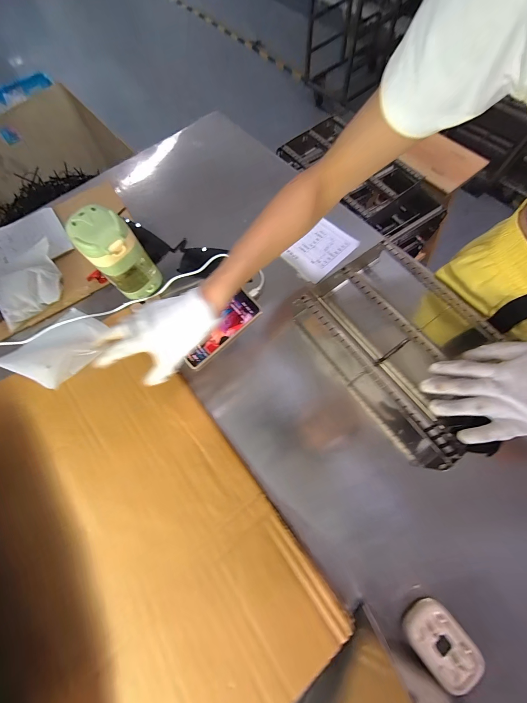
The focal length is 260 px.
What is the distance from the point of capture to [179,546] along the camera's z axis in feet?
1.172

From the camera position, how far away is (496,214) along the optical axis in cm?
149.7

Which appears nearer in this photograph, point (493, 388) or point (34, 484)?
point (493, 388)

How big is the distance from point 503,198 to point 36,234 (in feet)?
7.418

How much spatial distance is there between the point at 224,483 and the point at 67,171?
1.745 m

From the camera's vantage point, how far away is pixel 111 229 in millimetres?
383

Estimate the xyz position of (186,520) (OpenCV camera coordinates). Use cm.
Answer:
(-11.0, 23.9, 37.0)

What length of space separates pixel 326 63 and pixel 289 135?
49.1 centimetres

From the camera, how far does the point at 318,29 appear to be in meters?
1.806

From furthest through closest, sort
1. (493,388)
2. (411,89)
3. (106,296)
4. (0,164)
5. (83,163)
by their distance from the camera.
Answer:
(83,163)
(0,164)
(106,296)
(493,388)
(411,89)

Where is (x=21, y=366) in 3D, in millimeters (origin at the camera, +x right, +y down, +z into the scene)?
(-376, 23, 407)

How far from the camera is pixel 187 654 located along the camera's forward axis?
12.01 inches

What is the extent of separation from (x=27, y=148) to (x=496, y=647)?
100.49 inches

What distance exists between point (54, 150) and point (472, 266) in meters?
1.822

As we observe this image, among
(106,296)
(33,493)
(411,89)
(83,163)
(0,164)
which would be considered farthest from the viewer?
(83,163)

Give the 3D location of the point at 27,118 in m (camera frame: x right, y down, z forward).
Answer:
(-1.036, -1.025, 1.150)

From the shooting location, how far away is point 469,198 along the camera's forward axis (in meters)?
1.525

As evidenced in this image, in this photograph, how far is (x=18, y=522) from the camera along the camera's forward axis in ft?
1.199

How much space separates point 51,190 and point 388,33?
223.9cm

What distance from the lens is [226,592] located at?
33.0cm

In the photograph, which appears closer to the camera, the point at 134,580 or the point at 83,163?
the point at 134,580

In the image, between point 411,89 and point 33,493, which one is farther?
point 33,493

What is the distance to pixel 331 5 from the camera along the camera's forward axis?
1.768 metres
